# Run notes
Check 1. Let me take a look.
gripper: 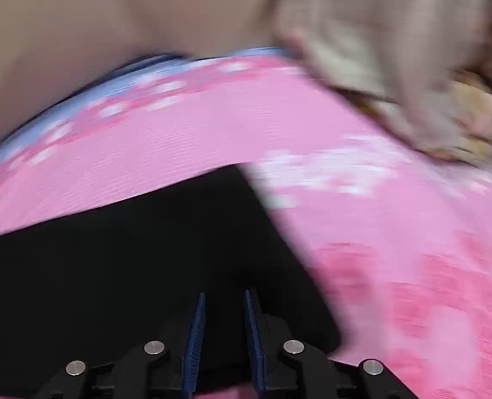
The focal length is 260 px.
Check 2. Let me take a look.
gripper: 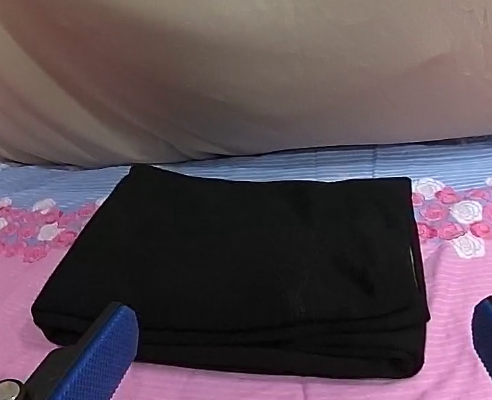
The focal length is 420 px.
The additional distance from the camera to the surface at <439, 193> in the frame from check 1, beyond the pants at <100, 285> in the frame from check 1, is 3.9 centimetres.
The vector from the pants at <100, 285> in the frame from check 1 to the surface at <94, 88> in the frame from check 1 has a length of 41.2 centimetres.
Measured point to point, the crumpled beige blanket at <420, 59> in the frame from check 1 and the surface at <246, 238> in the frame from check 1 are 25.9 centimetres apart.
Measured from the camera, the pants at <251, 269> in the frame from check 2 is 30.4 centimetres away.
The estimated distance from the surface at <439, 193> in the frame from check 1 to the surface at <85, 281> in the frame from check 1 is 27.5 centimetres.
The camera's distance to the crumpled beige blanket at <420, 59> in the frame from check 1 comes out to 20.5 centimetres.
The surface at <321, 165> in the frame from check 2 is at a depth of 50.0 centimetres.
